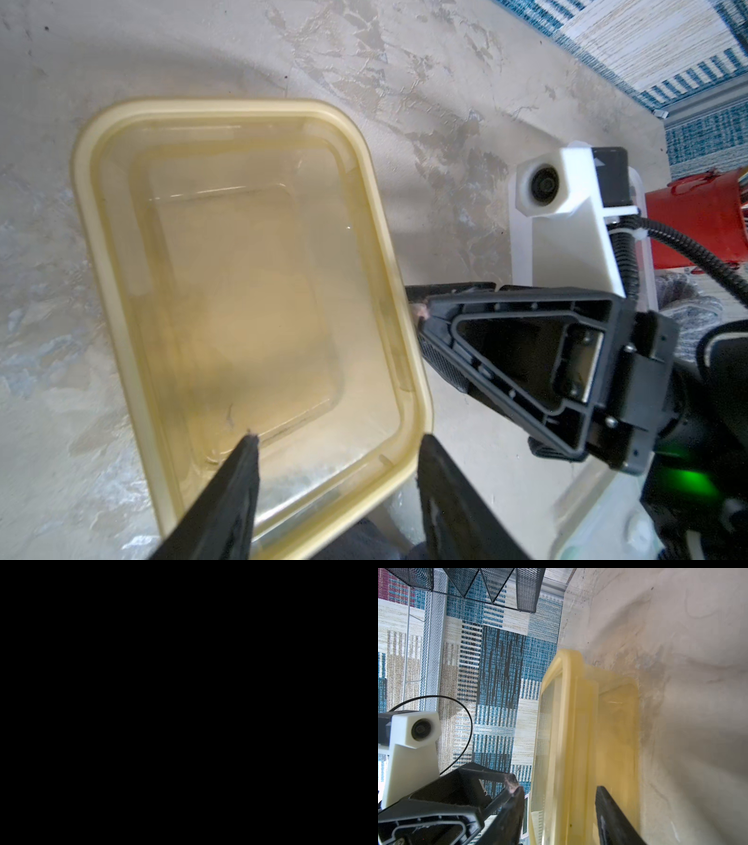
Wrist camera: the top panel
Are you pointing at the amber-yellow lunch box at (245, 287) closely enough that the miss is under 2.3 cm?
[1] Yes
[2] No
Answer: [2]
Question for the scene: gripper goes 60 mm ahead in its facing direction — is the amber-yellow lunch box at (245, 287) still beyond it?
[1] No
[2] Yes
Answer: [2]
